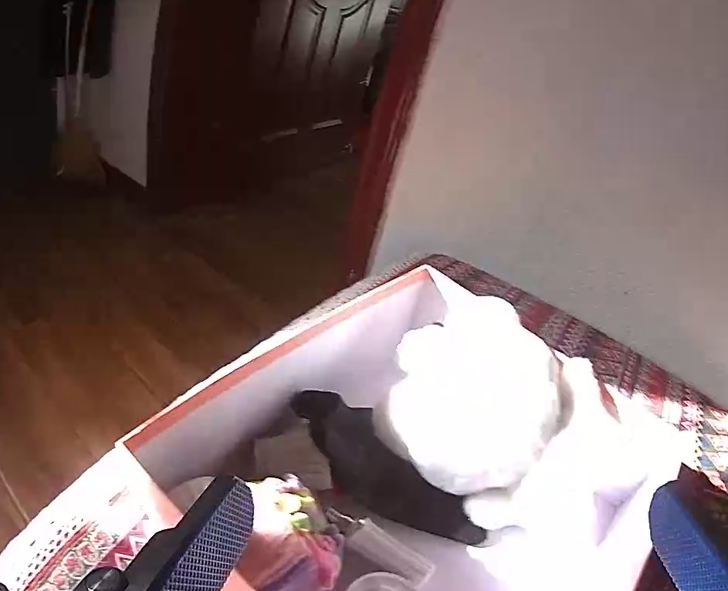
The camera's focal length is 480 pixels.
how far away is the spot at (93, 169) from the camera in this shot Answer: approx. 157.8 cm
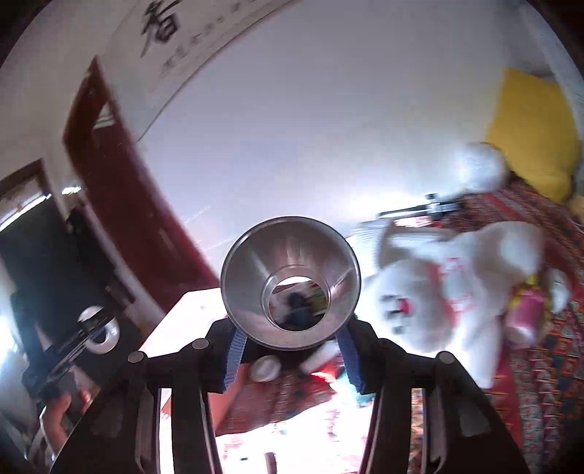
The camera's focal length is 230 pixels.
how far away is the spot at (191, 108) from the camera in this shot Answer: approx. 71.4 cm
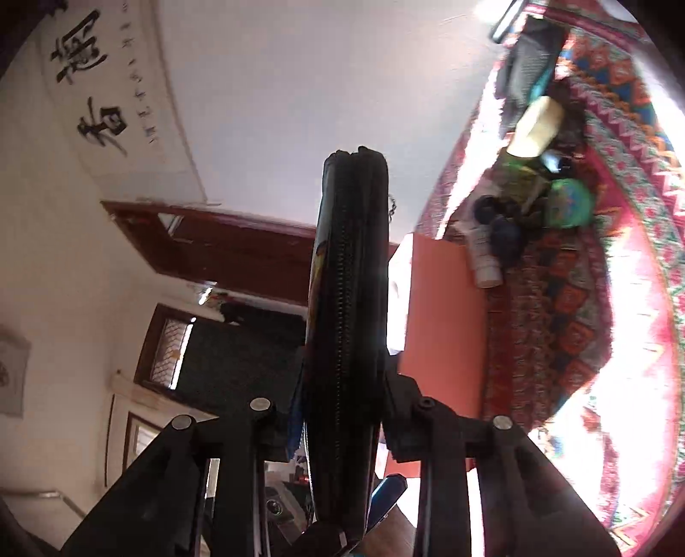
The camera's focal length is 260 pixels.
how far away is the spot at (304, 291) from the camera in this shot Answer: approx. 187.8 cm
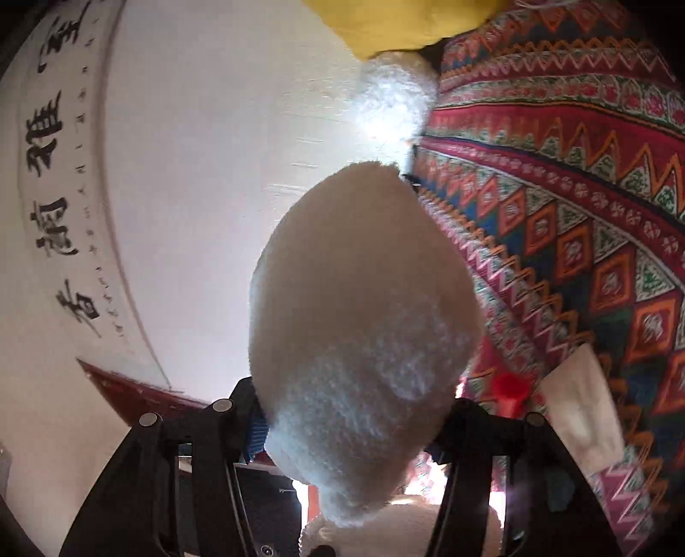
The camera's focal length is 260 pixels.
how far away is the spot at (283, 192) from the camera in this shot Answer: approx. 55.9 cm
